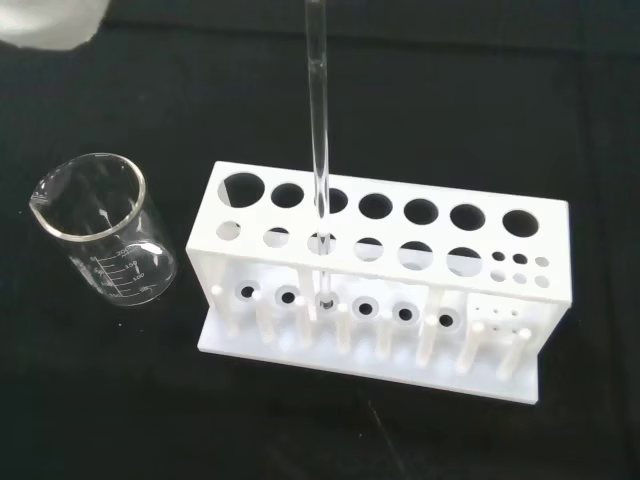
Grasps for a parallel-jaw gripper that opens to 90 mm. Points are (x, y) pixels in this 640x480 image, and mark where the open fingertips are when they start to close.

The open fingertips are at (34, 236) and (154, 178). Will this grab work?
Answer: Yes

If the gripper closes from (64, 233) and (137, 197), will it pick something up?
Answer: No

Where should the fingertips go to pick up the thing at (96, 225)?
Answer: [[39, 254], [166, 189]]

